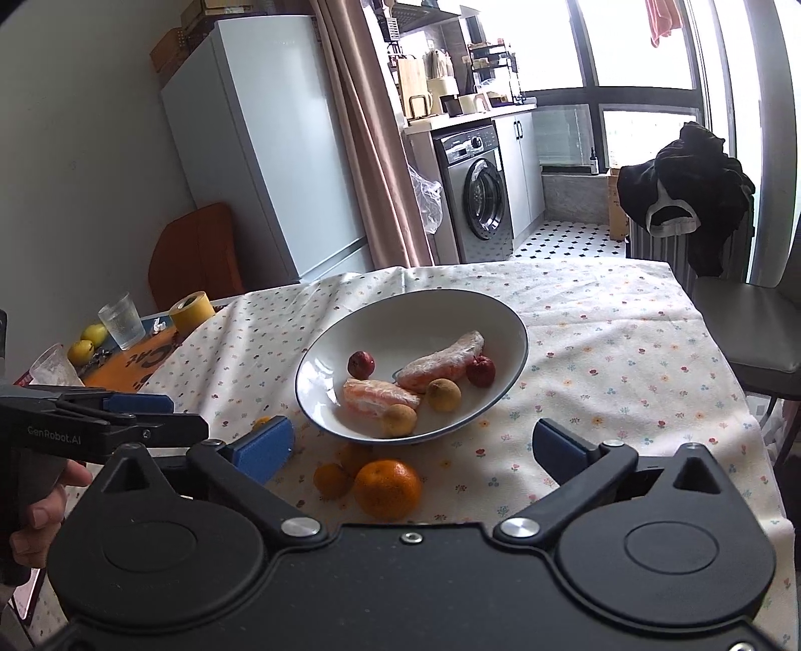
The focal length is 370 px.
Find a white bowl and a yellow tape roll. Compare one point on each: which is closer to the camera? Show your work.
White bowl: at (401, 328), depth ≈ 39.8 cm
Yellow tape roll: at (193, 310), depth ≈ 56.8 cm
Compare the depths: 39.8 < 56.8
Closer: white bowl
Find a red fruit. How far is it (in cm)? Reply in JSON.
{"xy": [482, 367], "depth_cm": 30.4}
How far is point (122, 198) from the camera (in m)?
1.017
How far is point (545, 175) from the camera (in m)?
2.499
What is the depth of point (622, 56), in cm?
169.7
